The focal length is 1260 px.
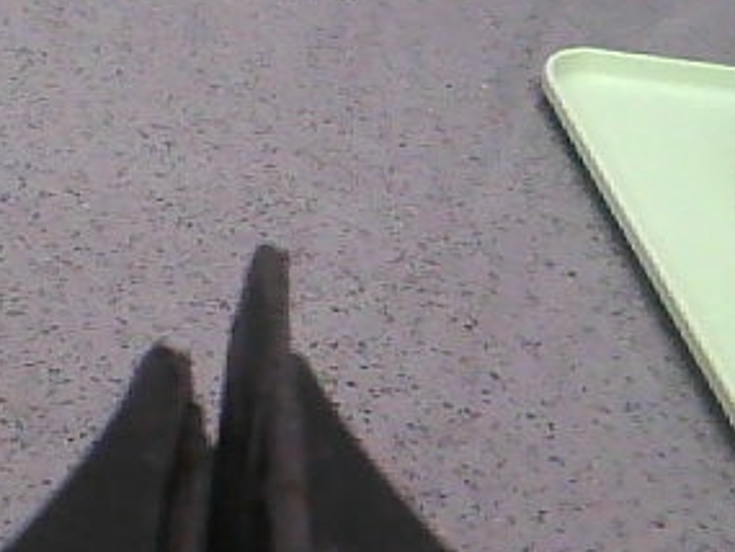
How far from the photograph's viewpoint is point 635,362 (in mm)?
426

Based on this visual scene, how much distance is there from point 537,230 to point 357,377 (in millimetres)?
121

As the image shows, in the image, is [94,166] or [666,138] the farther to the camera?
[666,138]

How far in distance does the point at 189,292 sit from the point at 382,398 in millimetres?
69

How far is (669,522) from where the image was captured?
37.2 centimetres

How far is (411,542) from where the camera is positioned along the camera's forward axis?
8.8cm

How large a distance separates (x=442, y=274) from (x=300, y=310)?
6.0 cm

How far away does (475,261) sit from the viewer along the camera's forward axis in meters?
0.449

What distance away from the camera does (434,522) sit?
34.7cm

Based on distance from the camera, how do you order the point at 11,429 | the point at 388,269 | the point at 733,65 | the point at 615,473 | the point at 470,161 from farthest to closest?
1. the point at 733,65
2. the point at 470,161
3. the point at 388,269
4. the point at 615,473
5. the point at 11,429

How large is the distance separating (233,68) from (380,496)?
440 mm

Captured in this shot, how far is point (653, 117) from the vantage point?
0.564m

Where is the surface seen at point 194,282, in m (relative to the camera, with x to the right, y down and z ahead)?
(-0.055, 0.002, 0.402)

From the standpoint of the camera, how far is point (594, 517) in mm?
365

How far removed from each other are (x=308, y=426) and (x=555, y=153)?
0.434 meters

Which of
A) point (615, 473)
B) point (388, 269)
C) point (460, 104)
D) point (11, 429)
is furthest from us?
point (460, 104)

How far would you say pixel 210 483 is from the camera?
0.389 ft

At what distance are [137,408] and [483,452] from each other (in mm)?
271

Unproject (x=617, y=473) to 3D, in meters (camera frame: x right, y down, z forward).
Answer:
(0.071, 0.056, 0.381)

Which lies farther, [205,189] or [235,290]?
[205,189]

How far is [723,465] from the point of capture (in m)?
0.397

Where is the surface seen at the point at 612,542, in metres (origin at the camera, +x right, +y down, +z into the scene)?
(0.065, 0.071, 0.359)

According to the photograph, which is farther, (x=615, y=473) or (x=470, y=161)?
(x=470, y=161)
